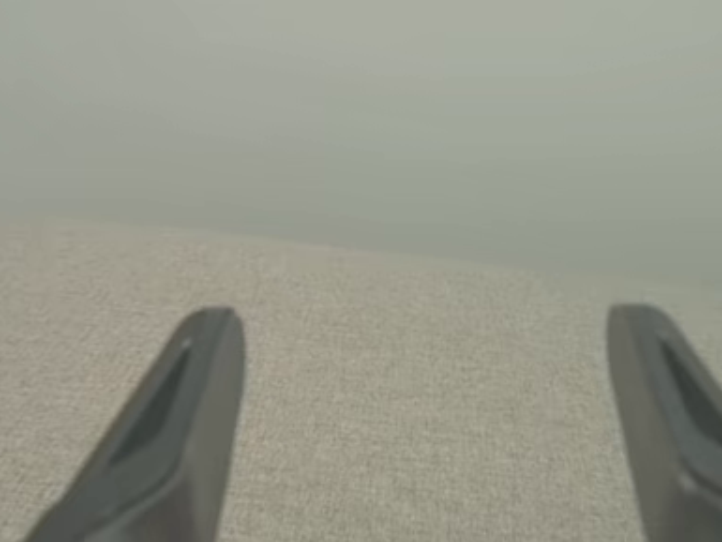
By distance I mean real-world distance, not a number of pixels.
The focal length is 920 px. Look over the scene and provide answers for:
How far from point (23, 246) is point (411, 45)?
1.237 ft

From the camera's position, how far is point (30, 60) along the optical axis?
79.4cm

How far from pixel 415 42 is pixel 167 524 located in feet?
2.299

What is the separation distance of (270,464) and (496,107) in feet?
1.662

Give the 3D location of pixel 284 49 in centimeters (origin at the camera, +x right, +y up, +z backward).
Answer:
(-6.2, 18.2, -76.2)

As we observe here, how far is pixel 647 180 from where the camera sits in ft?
2.513

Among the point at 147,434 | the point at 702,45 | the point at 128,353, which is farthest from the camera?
the point at 702,45

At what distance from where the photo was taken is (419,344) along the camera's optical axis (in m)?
0.401

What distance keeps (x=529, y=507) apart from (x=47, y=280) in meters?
0.261

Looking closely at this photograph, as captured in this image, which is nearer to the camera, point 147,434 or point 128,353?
point 147,434

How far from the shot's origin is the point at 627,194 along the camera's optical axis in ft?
2.540

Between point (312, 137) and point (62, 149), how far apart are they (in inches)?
8.70

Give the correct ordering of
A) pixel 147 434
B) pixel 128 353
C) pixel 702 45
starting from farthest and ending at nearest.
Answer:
pixel 702 45, pixel 128 353, pixel 147 434

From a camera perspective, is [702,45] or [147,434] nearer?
[147,434]

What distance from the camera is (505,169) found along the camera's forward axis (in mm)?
778

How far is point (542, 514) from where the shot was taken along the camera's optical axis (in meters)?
0.298

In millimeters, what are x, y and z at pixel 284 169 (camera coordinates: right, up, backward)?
(-65, 88, -805)

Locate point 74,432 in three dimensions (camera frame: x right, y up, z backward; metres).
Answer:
(-0.099, -0.056, -0.330)

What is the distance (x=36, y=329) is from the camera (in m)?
0.401

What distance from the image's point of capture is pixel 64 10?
0.772 metres

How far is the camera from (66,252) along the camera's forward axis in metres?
0.480

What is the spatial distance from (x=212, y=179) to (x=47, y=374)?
0.469 m
